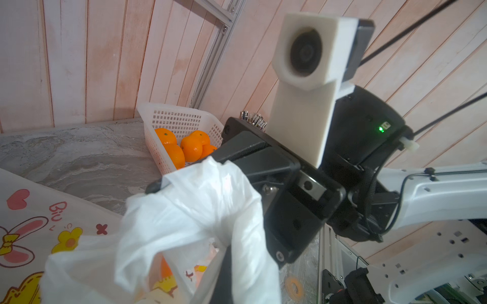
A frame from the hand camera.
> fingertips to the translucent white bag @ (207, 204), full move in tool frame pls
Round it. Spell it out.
left one centimetre, then up three centimetres, then back zero centimetres
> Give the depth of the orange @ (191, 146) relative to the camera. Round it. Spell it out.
forty-eight centimetres
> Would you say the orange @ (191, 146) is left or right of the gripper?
left
